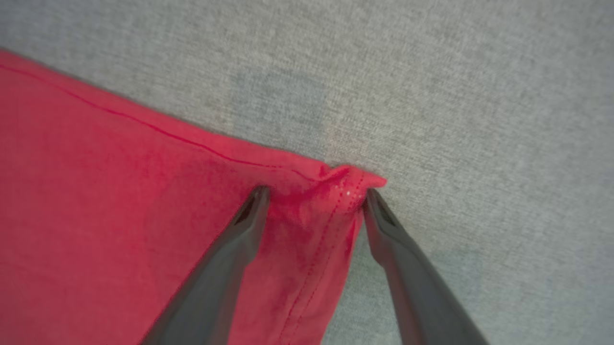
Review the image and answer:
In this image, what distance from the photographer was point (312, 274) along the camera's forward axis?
0.104 meters

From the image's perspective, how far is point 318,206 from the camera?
0.097m

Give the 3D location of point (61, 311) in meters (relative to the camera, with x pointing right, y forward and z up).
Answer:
(-0.116, 0.106, -0.067)

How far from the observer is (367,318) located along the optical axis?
0.385ft

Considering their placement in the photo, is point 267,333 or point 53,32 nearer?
point 53,32

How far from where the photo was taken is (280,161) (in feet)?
0.307

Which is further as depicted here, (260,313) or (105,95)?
(260,313)

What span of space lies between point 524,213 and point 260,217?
0.122m

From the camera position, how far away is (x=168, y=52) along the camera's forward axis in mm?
84

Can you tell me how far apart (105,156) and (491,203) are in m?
0.165

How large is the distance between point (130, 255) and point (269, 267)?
6.1 centimetres

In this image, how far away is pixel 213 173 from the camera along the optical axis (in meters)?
0.093

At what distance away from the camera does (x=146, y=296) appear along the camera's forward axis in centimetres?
10.6

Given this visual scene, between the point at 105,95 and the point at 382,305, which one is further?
the point at 382,305

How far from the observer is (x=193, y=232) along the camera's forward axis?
99 mm

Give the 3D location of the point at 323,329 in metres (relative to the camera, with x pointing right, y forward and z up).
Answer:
(0.009, 0.113, -0.077)

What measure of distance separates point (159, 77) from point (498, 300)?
0.189 m

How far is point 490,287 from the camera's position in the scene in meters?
0.117

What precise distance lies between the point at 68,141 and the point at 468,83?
0.522 ft

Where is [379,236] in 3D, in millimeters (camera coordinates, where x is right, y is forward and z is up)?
(26, 82, -23)

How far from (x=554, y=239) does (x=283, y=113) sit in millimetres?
147
